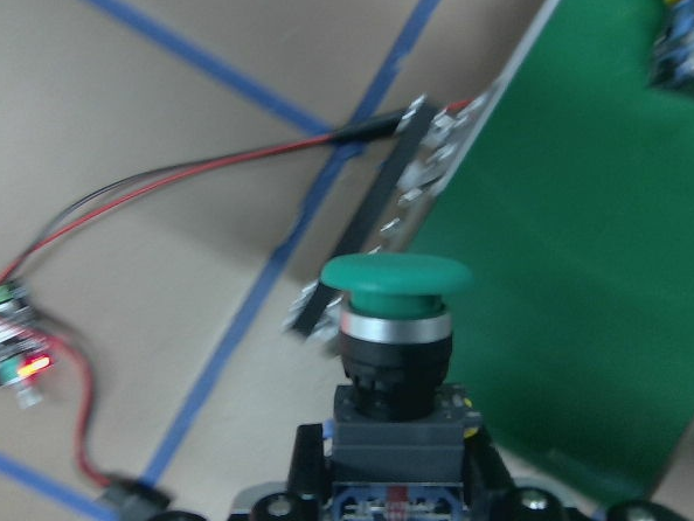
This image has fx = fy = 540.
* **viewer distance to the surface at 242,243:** 0.29 metres
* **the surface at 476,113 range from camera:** 0.23 metres
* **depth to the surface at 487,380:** 0.22 metres
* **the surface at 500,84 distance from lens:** 0.22 metres
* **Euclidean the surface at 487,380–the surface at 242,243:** 0.14 metres
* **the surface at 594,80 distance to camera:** 0.22 metres
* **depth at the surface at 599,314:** 0.22 metres
